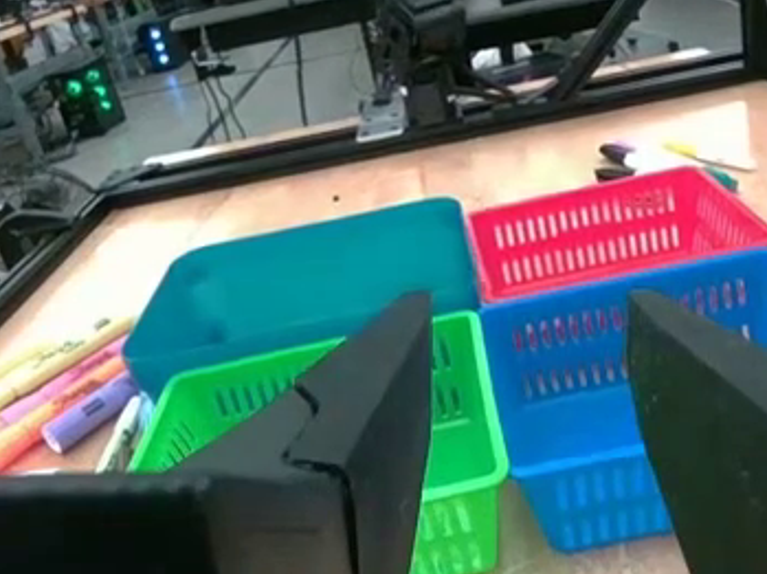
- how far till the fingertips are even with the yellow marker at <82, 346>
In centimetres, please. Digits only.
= 30.5
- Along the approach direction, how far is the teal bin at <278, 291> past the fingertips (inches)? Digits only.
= 12.5
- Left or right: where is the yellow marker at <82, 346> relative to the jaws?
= left
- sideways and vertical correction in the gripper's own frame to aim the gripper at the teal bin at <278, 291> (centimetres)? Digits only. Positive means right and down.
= [-12.8, 16.4]
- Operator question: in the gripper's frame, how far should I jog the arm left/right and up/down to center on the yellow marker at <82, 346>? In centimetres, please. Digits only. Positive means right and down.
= [-25.7, 19.9]
